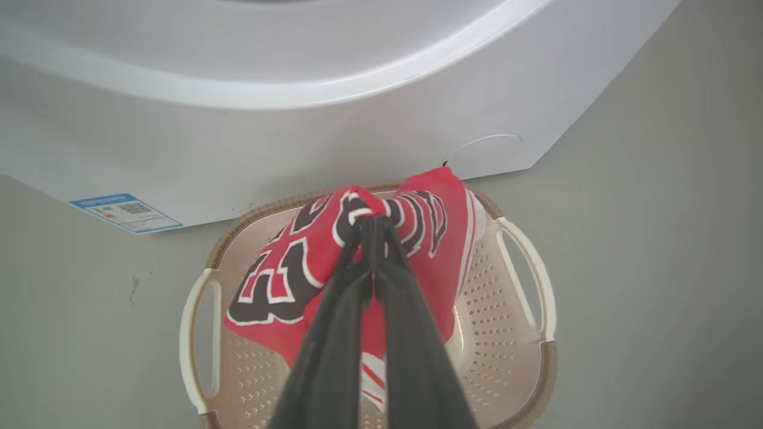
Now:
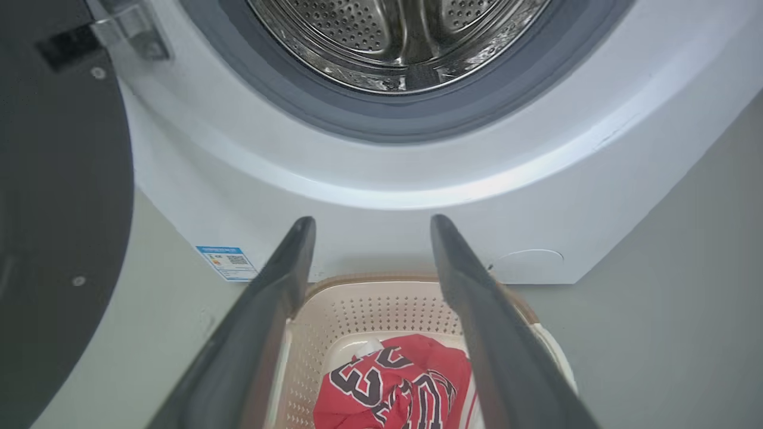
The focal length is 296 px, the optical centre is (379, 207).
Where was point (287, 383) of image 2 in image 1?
[230, 337]
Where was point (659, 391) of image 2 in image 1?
[614, 258]
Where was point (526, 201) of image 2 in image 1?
[485, 70]
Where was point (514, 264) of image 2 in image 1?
[471, 155]
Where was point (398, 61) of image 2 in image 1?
out of view
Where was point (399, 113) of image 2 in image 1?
out of view
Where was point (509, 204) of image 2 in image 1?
[464, 76]
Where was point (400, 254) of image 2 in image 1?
[339, 165]
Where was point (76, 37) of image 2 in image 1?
out of view
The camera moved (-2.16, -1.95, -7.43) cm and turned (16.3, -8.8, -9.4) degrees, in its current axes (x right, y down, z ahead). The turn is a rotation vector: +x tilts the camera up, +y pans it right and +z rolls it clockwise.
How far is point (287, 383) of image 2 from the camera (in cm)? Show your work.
In image 1: (230, 337)
Lens distortion: small
Without the rotation = (230, 337) rotated by (-16.3, 8.8, 9.4) degrees = (236, 412)
Parallax in x = 236 - 287 = -51 px
Pixels from centre = 236 - 379 = -143 px
Depth = (focal length * move right - pixels from centre * move ahead) / parallax = (296 * (-2.16) - (-143) * (-7.43)) / (-51) = (-639.36 - 1062.49) / (-51) = -1701.85 / (-51) = 33.4 cm
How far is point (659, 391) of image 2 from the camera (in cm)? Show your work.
In image 1: (614, 258)
Lens distortion: too large to triangulate
Depth by eye: about 40.1 cm
